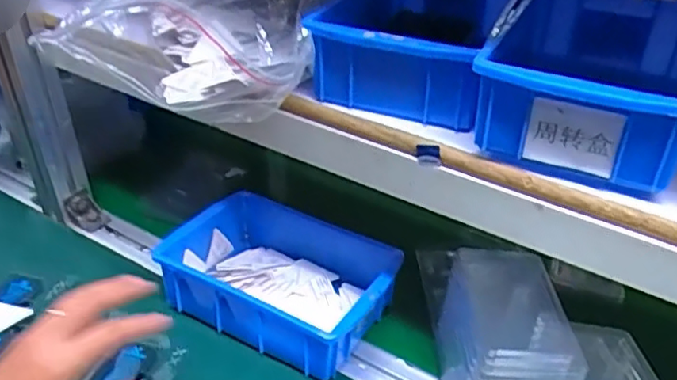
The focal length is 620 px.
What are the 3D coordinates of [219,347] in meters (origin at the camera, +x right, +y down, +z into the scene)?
(-0.106, 0.141, 0.567)

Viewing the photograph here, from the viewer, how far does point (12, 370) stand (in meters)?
0.428

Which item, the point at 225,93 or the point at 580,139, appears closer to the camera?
the point at 580,139

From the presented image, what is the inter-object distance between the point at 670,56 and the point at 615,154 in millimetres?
167

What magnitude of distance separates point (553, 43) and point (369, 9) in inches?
6.20

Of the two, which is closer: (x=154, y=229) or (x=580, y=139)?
(x=580, y=139)

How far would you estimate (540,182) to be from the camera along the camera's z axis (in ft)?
1.277

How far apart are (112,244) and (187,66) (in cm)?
29.3

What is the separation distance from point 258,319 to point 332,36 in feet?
0.801

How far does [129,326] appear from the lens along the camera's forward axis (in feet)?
1.470

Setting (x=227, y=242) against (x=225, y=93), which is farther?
(x=227, y=242)

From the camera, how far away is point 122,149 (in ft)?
2.954

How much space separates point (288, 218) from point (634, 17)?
0.379 metres

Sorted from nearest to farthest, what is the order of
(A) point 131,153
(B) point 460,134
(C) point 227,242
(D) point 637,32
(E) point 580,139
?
1. (E) point 580,139
2. (B) point 460,134
3. (D) point 637,32
4. (C) point 227,242
5. (A) point 131,153

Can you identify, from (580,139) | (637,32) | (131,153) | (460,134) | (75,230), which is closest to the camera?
(580,139)

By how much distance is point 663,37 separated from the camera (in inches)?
18.29

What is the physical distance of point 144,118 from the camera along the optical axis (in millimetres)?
808

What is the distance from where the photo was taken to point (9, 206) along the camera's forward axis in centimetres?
77.2

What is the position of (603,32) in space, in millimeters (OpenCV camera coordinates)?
(212, -126, 486)

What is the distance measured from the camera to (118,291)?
0.467 m

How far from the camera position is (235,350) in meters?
0.565

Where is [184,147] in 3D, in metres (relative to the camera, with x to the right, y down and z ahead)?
(-0.207, -0.057, 0.847)

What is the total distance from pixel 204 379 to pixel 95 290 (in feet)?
0.444
